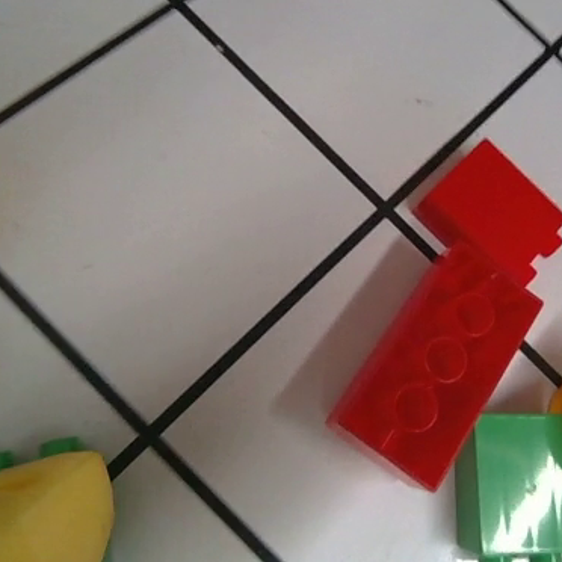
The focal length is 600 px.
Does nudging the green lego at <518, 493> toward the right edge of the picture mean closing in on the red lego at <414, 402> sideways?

no

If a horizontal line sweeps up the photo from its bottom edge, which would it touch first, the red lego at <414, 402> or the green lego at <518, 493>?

the green lego

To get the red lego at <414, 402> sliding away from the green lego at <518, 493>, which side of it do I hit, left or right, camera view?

right

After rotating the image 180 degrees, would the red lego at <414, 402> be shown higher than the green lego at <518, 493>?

no

